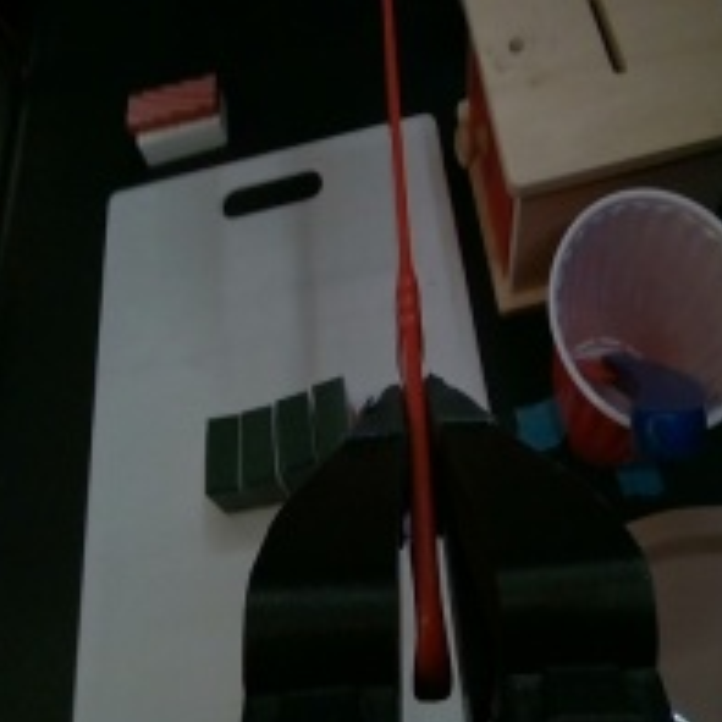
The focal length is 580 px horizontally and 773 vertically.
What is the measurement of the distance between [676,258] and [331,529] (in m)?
0.280

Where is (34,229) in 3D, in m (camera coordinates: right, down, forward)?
(-0.270, -0.082, 0.483)

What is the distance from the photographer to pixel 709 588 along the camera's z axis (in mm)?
316

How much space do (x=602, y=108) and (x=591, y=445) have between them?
14.0cm

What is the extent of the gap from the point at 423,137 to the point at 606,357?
19.9cm

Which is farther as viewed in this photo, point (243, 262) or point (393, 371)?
point (243, 262)

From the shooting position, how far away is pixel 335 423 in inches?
13.48

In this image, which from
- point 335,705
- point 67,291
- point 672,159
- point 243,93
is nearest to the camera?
point 335,705

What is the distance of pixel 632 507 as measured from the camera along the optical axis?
0.339 meters

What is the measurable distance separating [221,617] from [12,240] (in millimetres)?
309

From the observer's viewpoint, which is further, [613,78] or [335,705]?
[613,78]

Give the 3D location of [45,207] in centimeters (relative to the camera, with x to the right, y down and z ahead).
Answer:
(-26.5, -9.7, 49.0)

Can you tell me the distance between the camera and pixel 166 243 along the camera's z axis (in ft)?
1.500

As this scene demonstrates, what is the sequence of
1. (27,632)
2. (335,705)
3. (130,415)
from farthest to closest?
(130,415) → (27,632) → (335,705)

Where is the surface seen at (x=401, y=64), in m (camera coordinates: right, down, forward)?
(0.035, -0.191, 0.487)

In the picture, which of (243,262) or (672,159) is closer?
(672,159)

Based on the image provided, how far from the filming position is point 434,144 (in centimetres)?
45.0

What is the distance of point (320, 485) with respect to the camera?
0.095 metres

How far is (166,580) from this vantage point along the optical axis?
1.192ft

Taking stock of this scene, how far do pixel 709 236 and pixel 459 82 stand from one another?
9.80 inches

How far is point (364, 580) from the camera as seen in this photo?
7.4 cm

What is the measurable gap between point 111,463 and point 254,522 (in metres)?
0.109

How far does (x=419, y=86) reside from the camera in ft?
1.560
